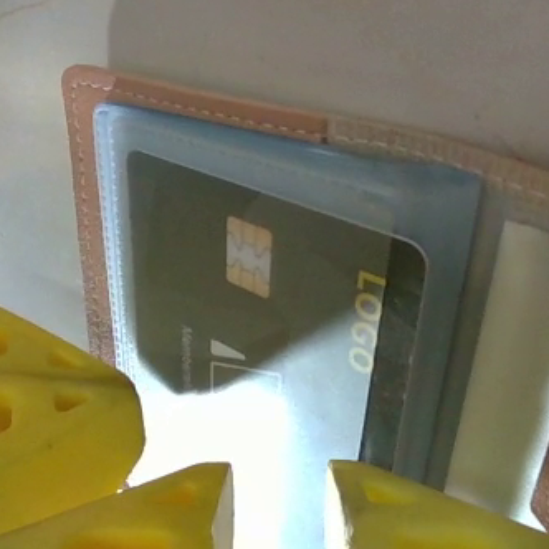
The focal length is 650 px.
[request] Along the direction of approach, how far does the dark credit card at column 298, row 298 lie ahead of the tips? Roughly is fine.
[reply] 1 centimeter along the approach axis.
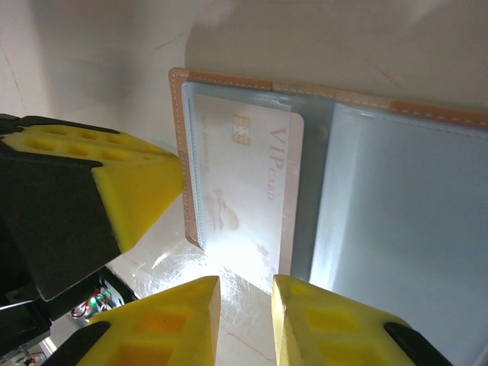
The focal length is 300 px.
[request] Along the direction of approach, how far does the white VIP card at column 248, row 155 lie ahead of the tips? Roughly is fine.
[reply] 5 centimeters along the approach axis.
